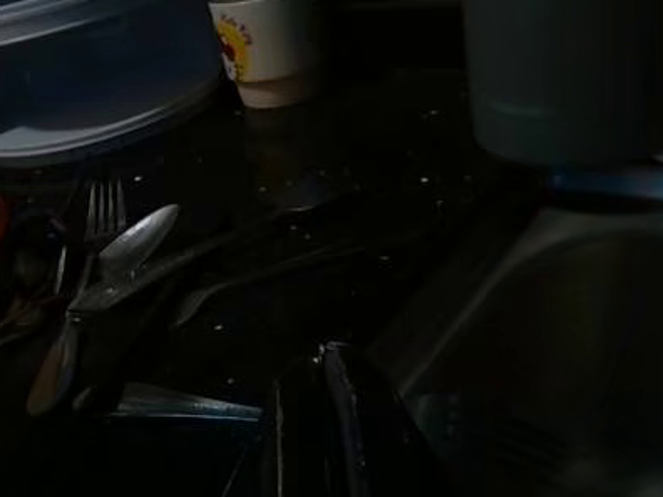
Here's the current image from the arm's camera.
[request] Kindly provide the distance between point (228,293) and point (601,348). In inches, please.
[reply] I get 8 inches.
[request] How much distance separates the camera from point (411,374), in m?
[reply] I'd estimate 0.27 meters.
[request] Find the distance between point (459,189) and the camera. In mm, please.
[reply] Around 344 millimeters.
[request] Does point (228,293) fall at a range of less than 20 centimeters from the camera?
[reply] Nope
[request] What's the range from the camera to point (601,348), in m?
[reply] Point (601,348) sits about 0.36 meters away.
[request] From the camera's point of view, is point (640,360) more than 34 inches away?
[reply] Nope
